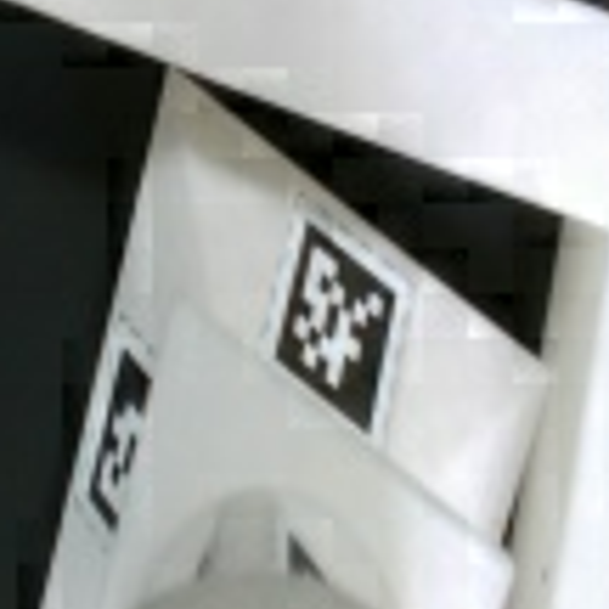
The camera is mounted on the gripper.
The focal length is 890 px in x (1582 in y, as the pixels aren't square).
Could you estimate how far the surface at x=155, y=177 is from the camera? Estimated at 17.4 cm.
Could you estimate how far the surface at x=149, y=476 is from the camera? Estimated at 12.8 cm.
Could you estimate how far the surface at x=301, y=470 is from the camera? Estimated at 12.7 cm.
